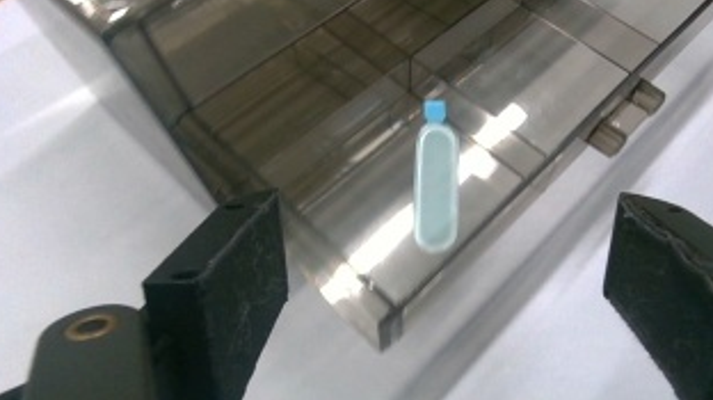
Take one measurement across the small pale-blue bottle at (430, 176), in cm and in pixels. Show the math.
Real size: about 1.9 cm
Edge pixels: (414, 176), (458, 176)
Size in the image = 458 - 414 = 44 px
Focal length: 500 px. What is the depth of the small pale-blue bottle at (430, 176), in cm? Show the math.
Depth = focal length * real size / size in the image = 500 * 1.9 / 44 = 21.6 cm
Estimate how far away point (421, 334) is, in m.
0.182
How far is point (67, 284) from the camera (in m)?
0.199
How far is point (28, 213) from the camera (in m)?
0.217
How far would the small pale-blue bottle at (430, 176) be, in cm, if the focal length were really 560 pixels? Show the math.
Depth = focal length * real size / size in the image = 560 * 1.9 / 44 = 24.2 cm
